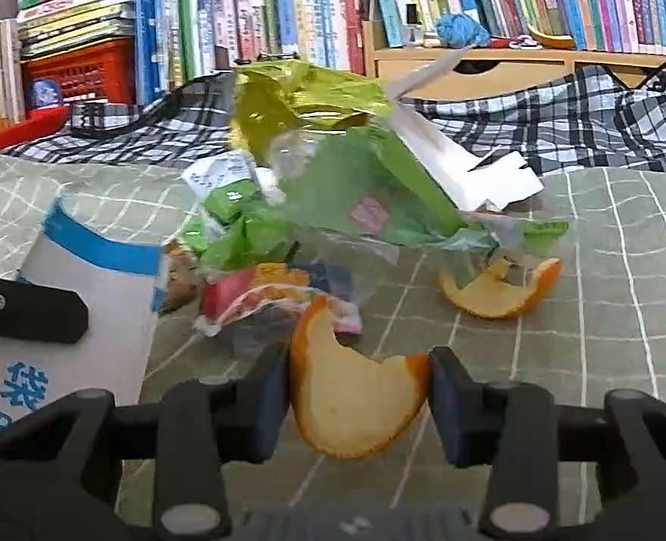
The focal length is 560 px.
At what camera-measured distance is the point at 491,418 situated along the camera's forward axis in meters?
0.09

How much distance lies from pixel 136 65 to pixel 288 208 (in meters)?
0.68

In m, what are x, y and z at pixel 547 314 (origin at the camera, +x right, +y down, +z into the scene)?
(0.102, 0.022, 0.257)

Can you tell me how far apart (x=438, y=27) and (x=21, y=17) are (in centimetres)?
70.1

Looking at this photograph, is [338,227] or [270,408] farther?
[338,227]

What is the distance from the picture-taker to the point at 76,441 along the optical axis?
0.07 meters

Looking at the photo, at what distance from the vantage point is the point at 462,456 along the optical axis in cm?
9.3

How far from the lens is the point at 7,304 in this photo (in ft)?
0.47

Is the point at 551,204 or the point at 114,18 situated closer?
the point at 551,204

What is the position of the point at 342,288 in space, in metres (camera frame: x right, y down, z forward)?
(0.004, 0.008, 0.265)

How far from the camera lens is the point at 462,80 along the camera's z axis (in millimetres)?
632

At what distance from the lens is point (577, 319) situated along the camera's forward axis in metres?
0.25

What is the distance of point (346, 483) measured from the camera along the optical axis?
0.18 m

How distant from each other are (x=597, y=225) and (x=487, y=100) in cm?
33.2

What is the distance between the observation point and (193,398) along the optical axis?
0.09m

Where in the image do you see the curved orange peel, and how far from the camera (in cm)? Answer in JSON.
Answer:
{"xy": [355, 397], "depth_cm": 12.6}

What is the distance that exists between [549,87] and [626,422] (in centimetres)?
59.7

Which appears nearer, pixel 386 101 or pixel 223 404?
pixel 223 404
